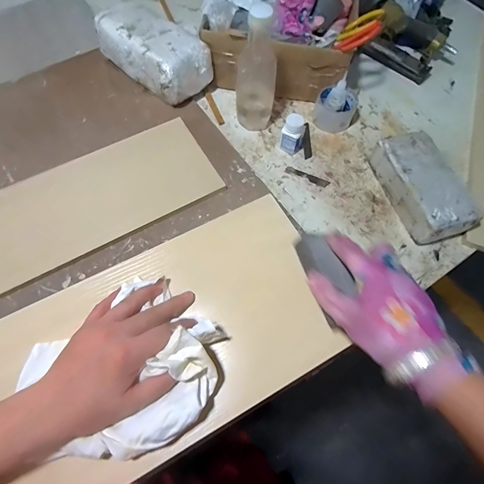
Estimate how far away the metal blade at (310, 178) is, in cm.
62.7
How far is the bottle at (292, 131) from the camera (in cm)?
61.8
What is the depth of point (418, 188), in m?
0.544
